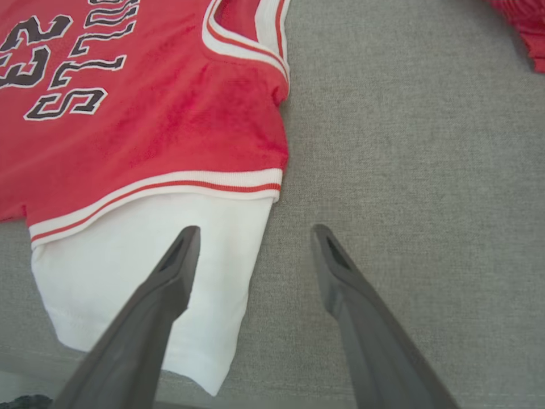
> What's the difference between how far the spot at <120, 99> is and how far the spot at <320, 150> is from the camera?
2.5 cm
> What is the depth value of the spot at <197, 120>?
16.8 cm
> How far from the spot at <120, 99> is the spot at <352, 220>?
17.3 cm
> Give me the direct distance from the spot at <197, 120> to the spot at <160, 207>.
5.7 cm
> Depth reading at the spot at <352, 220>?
15.2 cm
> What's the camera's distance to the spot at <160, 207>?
15.9 cm
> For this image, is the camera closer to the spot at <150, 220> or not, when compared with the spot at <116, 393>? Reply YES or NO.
NO
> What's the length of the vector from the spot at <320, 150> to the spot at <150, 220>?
10.7 cm
